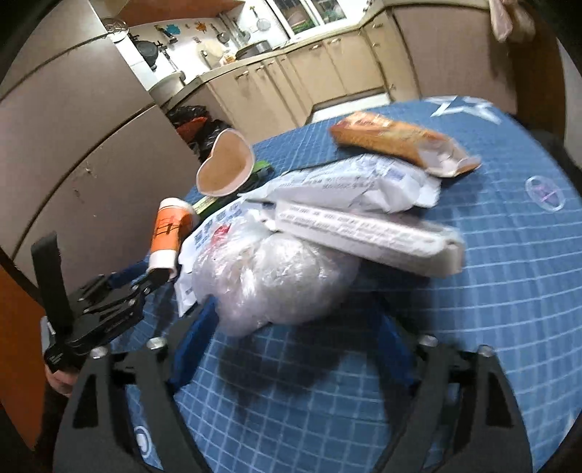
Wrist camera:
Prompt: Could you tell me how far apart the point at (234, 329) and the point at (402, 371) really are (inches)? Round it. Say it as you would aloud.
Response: Four inches

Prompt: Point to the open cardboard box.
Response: Not in view

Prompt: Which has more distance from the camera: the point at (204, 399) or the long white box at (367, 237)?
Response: The point at (204, 399)

